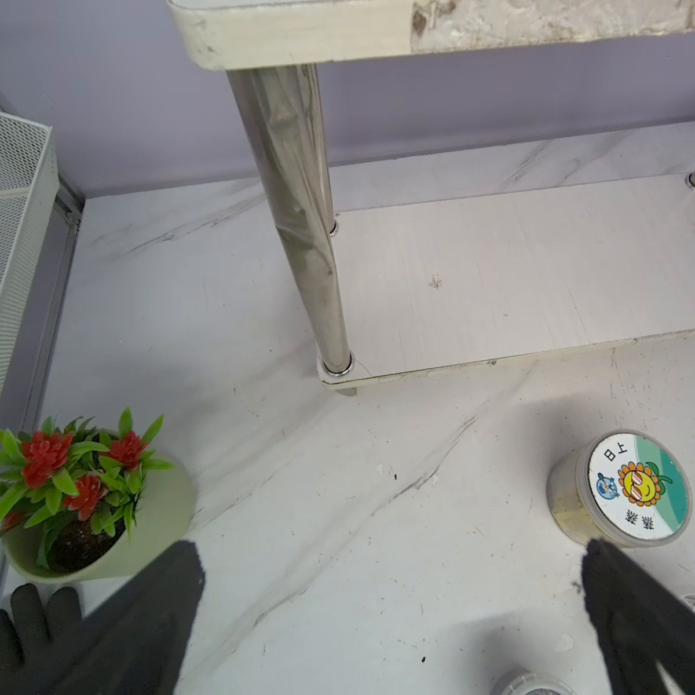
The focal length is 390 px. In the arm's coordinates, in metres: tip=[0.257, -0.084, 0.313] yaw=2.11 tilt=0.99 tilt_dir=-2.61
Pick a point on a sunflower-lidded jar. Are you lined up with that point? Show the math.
Sunflower-lidded jar: at (619, 490)
Where the gripper would land if it went straight down: (391, 578)
Error right in the image ≈ 0.178 m
Error up in the image ≈ 0.056 m
Image right, in the arm's axes = (cos(yaw), sin(yaw)) = (cos(2.11), sin(2.11)) = (-0.513, 0.858)
Image up, in the arm's axes = (-sin(yaw), cos(yaw)) = (-0.858, -0.513)
Move = error right × image right + error up × image up = 0.178 × (-0.513, 0.858) + 0.056 × (-0.858, -0.513) = (-0.139, 0.124) m
Goal = tip + move = (0.257, -0.084) + (-0.139, 0.124) = (0.118, 0.040) m
Length of the move = √((-0.139)² + 0.124²) = 0.186 m
Lined up (within 0.02 m)? 0.186 ≥ 0.02, so no
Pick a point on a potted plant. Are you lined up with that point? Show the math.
Potted plant: at (94, 505)
Where the gripper would land if it went straight down: (391, 578)
Error right in the image ≈ -0.205 m
Error up in the image ≈ 0.040 m
Image right, in the arm's axes = (cos(yaw), sin(yaw)) = (cos(2.11), sin(2.11)) = (-0.513, 0.858)
Image up, in the arm's axes = (-sin(yaw), cos(yaw)) = (-0.858, -0.513)
Move = error right × image right + error up × image up = -0.205 × (-0.513, 0.858) + 0.040 × (-0.858, -0.513) = (0.071, -0.196) m
Goal = tip + move = (0.257, -0.084) + (0.071, -0.196) = (0.328, -0.280) m
Length of the move = √(0.071² + (-0.196)²) = 0.208 m
Lined up (within 0.02 m)? 0.208 ≥ 0.02, so no
